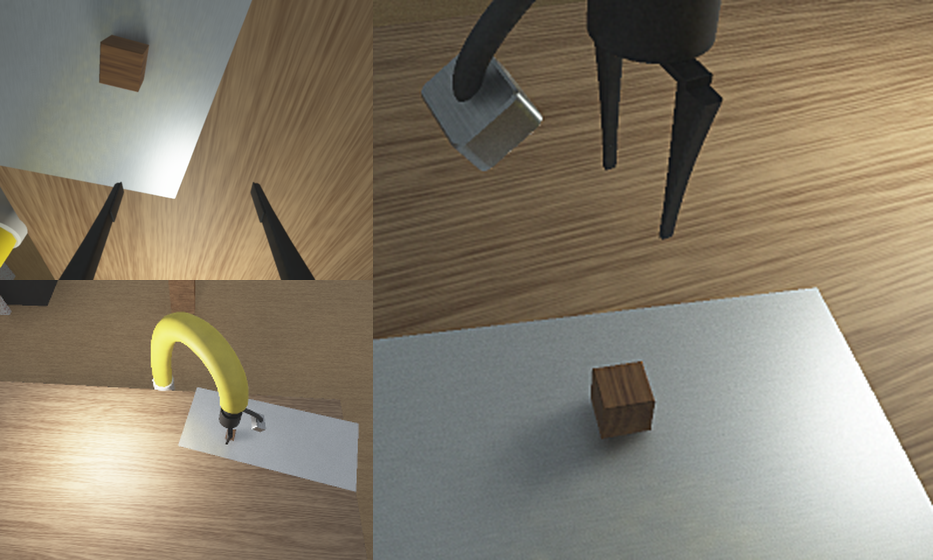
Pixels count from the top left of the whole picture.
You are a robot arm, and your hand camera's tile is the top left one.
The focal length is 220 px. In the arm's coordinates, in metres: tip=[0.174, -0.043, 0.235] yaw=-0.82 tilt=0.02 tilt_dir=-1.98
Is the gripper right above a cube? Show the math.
Cube: at (122, 62)
Where the gripper would land: (186, 89)
Gap right in the image ≈ -0.053 m
Gap up in the image ≈ 0.037 m
Image right, in the arm's axes = (cos(yaw), sin(yaw)) = (cos(-0.82), sin(-0.82)) = (0.682, -0.731)
Image up, in the arm's axes = (-sin(yaw), cos(yaw)) = (0.731, 0.682)
Move = gap right × image right + gap up × image up = -0.053 × (0.682, -0.731) + 0.037 × (0.731, 0.682) = (-0.009, 0.064) m
New position = tip + move = (0.174, -0.043) + (-0.009, 0.064) = (0.165, 0.021) m
Distance to move = √((-0.009)² + 0.064²) = 0.065 m
Lined up (within 0.02 m)? 0.065 ≥ 0.02, so no
